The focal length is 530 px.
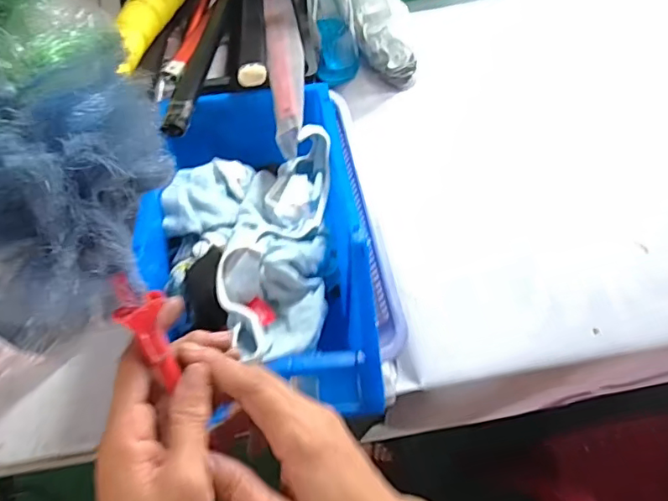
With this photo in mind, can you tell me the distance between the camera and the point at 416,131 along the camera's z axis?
0.958 m

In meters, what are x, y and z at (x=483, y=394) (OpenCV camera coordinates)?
(0.212, 0.206, 0.844)

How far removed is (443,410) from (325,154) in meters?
0.472

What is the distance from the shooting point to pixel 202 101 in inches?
23.28

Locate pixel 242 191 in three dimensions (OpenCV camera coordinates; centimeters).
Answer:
(-10.2, -6.4, 56.4)

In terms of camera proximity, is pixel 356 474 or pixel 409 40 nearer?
pixel 356 474

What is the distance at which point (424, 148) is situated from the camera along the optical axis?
95.2 cm

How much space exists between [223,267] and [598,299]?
46.6 cm

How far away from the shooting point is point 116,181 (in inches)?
9.45

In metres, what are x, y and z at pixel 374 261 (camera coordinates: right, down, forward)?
(0.040, 0.010, 0.581)

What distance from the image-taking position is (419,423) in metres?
0.832

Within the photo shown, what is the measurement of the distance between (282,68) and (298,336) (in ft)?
0.973

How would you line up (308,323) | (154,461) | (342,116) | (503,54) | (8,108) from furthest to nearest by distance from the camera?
(503,54), (342,116), (308,323), (154,461), (8,108)

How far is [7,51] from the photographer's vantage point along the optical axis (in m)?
0.236

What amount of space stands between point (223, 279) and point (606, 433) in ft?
2.620

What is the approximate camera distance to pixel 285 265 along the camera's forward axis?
47.8 cm

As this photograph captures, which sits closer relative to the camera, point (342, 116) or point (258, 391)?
point (258, 391)

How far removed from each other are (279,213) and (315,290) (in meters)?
0.082

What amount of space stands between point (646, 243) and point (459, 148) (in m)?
0.304

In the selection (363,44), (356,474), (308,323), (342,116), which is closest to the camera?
(356,474)

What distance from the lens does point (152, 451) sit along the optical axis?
0.257m

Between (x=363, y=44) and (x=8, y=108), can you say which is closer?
(x=8, y=108)

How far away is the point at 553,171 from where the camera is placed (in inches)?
33.90
